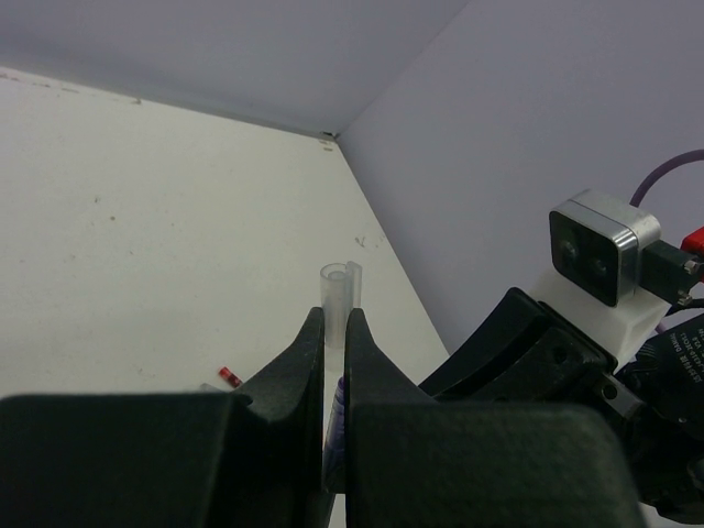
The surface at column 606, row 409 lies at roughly 0.18m from the camera.
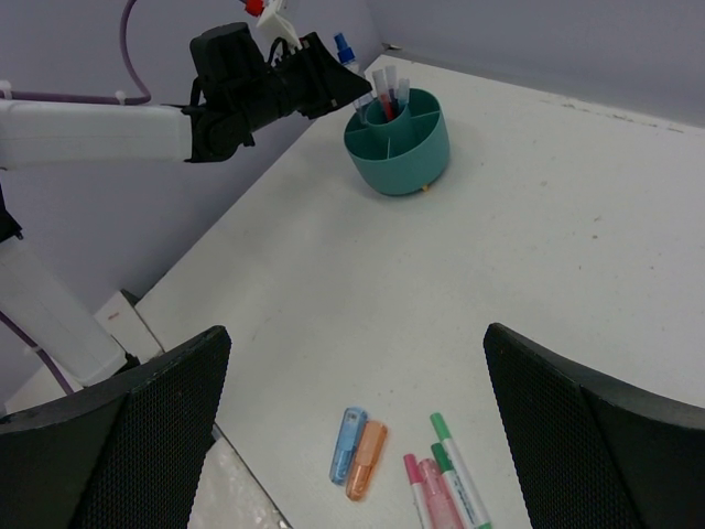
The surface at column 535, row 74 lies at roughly 0.72m from the camera.
